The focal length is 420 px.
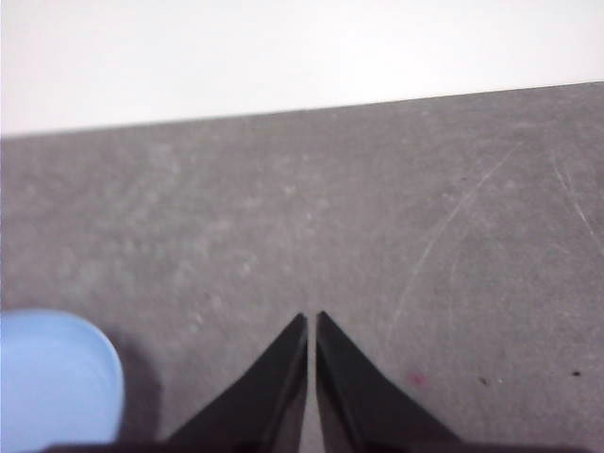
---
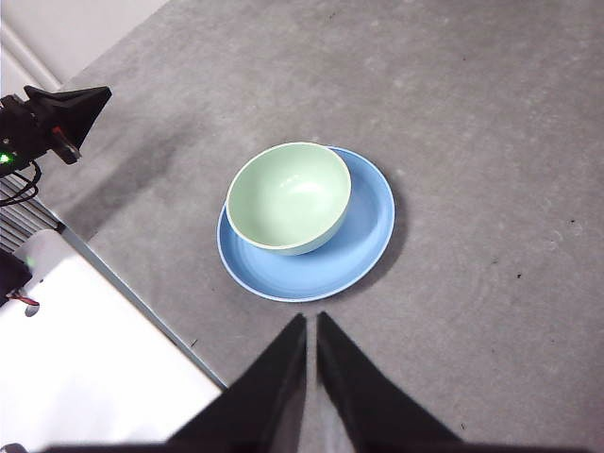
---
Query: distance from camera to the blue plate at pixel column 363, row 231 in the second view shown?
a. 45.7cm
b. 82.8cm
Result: a.
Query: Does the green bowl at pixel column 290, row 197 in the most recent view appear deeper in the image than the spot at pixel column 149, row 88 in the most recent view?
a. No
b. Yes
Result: a.
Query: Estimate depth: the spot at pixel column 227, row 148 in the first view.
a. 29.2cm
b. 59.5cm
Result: b.
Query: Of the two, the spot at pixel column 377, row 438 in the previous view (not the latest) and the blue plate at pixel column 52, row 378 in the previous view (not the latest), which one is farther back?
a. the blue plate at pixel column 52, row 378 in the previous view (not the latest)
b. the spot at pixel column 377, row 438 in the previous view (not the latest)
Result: a.
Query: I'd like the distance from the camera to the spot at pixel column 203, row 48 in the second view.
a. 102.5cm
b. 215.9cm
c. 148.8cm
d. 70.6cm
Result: d.
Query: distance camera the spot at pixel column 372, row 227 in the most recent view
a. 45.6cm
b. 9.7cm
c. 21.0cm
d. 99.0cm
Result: a.
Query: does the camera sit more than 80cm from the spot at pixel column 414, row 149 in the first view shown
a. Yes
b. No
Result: b.
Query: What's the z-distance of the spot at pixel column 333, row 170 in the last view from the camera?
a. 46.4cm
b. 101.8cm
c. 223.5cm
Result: a.
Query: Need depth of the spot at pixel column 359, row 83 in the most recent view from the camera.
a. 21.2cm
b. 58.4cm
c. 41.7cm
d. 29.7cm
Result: b.
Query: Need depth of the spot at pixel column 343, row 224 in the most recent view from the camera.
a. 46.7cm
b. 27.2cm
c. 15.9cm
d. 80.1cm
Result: a.
